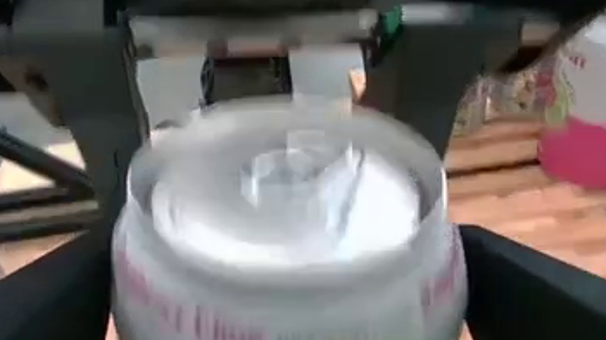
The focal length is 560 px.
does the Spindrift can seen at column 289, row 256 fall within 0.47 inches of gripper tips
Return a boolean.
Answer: false
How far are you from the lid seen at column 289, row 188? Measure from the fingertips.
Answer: 1.7 centimetres
